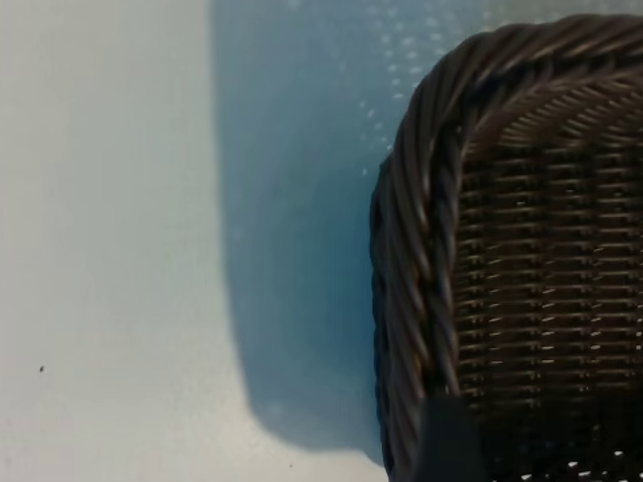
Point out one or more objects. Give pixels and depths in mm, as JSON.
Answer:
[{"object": "basket", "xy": [425, 228], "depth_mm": 158}]

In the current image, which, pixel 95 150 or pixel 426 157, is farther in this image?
pixel 95 150

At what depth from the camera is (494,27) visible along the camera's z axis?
0.772 ft

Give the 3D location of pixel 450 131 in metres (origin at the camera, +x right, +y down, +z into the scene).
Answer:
(0.029, -0.025, 0.155)

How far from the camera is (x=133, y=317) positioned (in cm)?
22.3

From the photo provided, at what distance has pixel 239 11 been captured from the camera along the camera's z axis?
0.212 meters

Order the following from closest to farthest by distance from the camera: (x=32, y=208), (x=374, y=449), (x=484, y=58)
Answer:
(x=484, y=58), (x=32, y=208), (x=374, y=449)

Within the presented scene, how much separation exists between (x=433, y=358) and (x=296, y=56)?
0.108 metres

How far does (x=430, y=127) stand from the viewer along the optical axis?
0.504ft

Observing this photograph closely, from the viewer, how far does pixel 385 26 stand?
0.226 meters

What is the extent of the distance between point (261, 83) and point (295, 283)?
0.068 m

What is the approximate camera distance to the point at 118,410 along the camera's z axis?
0.227 m

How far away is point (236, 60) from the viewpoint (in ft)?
0.706

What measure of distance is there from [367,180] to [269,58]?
0.172ft

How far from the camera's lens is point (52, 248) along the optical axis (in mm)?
211

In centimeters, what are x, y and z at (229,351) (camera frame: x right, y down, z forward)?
(-3.1, 3.7, 23.5)

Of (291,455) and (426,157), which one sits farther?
(291,455)
